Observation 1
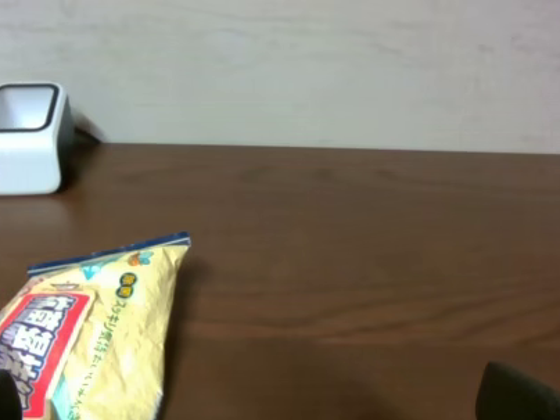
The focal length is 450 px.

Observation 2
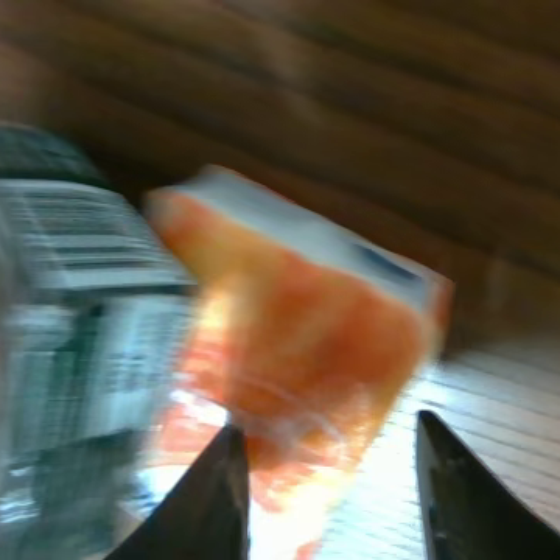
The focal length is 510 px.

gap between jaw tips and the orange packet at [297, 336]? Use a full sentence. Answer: The distance separating the orange packet at [297, 336] from the fingertips is 1.1 inches.
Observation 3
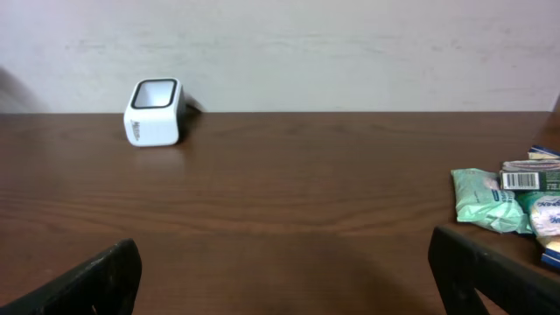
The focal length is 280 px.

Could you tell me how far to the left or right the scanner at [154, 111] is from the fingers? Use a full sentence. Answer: The lateral offset of the scanner at [154, 111] from the gripper fingertips is 7.8 inches to the left.
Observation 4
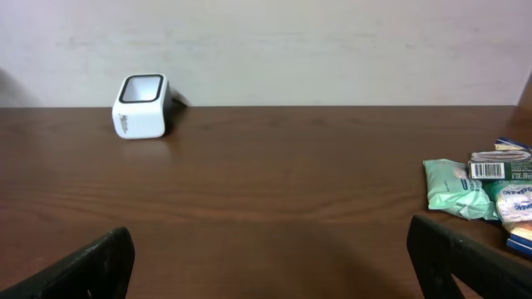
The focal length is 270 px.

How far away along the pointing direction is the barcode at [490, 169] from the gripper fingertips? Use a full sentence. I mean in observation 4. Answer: The forward offset of the barcode at [490, 169] from the gripper's fingertips along the gripper's axis is 8.4 inches.
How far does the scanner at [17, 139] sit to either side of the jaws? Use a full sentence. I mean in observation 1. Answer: The lateral offset of the scanner at [17, 139] from the gripper fingertips is 8.7 inches to the left.
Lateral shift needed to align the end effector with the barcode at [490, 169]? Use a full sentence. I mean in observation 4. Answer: The side-to-side move that centers the gripper on the barcode at [490, 169] is 10.8 inches to the right.
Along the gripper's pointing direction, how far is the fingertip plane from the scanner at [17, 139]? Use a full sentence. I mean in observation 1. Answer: The forward distance from the fingertips along the gripper's axis to the scanner at [17, 139] is 14.5 inches.
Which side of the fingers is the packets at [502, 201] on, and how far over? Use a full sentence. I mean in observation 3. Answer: The side offset from the fingertips to the packets at [502, 201] works out to 9.8 inches to the right.
